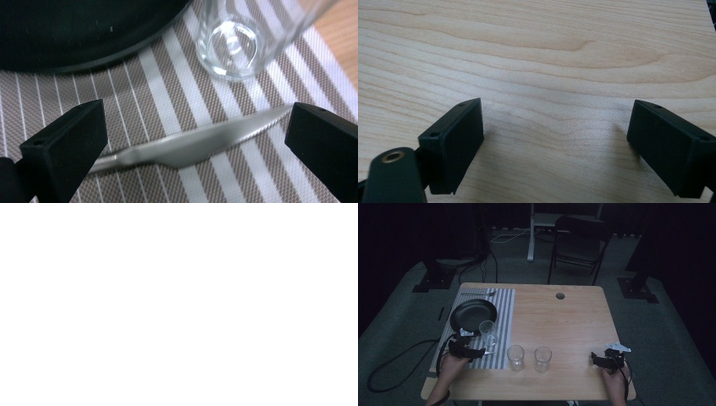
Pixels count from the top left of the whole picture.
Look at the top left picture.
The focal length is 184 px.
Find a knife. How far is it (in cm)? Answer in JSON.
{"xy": [198, 141], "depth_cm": 12.3}
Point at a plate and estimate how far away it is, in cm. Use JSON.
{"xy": [85, 28], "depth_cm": 14.1}
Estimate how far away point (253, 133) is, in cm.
12.7
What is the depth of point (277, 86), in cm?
14.1
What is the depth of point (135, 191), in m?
0.116
